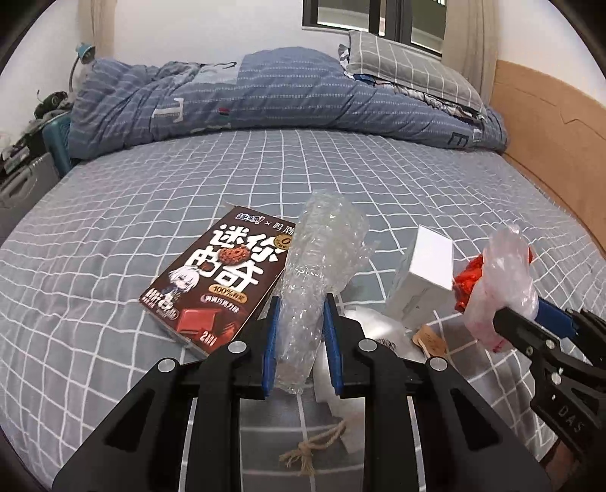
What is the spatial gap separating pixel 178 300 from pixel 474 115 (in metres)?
1.155

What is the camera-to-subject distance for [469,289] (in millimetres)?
195

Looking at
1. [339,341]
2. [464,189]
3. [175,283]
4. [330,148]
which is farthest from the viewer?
[330,148]

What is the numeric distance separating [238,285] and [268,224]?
0.079m

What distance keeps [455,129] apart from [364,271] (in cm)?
86.4

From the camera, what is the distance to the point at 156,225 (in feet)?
0.979

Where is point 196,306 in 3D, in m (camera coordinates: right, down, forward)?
(-0.075, 0.042, 0.152)

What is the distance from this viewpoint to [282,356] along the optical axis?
9.9 centimetres

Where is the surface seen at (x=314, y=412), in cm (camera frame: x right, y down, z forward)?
(1.1, 12.3, 14.3)

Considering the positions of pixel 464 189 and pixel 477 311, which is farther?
pixel 464 189

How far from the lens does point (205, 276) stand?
0.174 metres

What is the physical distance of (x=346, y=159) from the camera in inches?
20.78

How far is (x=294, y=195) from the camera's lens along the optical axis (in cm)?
37.5

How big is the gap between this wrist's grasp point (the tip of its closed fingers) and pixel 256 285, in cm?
5.2

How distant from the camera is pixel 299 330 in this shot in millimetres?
105

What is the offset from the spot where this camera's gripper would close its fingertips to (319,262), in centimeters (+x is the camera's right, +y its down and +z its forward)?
(1.1, -2.7, 0.0)

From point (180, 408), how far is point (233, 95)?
30.15 inches

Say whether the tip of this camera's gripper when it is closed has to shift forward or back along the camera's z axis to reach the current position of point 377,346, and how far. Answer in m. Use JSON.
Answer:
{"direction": "back", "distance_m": 0.056}

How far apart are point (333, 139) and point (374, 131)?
0.189m

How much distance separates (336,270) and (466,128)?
1017 mm

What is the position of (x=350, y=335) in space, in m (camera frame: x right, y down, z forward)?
(0.019, 0.033, 0.084)

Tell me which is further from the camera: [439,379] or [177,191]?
[177,191]

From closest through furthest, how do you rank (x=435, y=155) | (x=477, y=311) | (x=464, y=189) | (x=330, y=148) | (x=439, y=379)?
(x=439, y=379), (x=477, y=311), (x=464, y=189), (x=330, y=148), (x=435, y=155)

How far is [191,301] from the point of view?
0.156 meters

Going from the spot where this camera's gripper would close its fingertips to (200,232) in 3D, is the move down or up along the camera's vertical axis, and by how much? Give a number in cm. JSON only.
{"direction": "up", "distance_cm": 5.6}

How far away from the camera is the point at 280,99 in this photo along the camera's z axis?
0.611 metres

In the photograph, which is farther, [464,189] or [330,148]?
[330,148]
